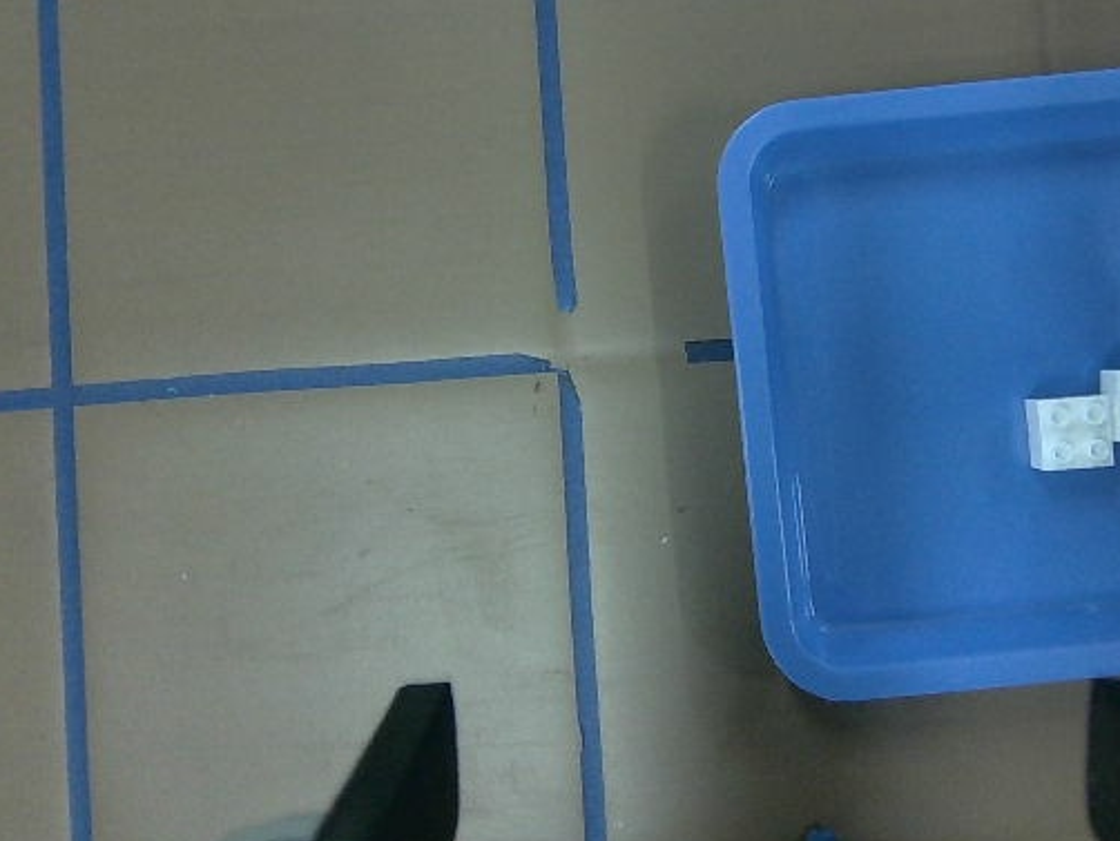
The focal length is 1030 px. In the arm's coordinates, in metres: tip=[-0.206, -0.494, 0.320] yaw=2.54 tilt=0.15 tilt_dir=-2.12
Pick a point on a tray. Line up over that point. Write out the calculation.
Tray: pixel (750, 451)
Going straight down, the gripper lands at: (731, 471)
Error right in the picture ≈ 0.008 m
Error up in the picture ≈ 0.011 m
Picture right, in the arm's axes = (cos(yaw), sin(yaw)) = (cos(2.54), sin(2.54)) = (-0.824, 0.566)
Picture up, in the arm's axes = (-sin(yaw), cos(yaw)) = (-0.566, -0.824)
Move = error right · picture right + error up · picture up = 0.008 · (-0.824, 0.566) + 0.011 · (-0.566, -0.824) = (-0.013, -0.005) m
Goal = tip + move = (-0.206, -0.494) + (-0.013, -0.005) = (-0.219, -0.499) m
Distance to move = √((-0.013)² + (-0.005)²) = 0.014 m
Lined up already (within 0.02 m)? 0.014 < 0.02, so yes
